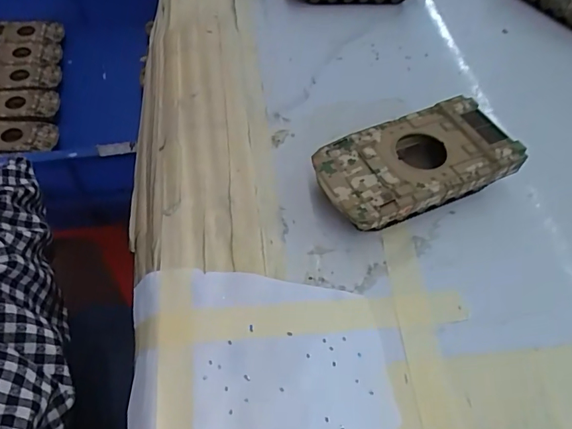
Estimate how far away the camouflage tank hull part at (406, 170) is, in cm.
23.4
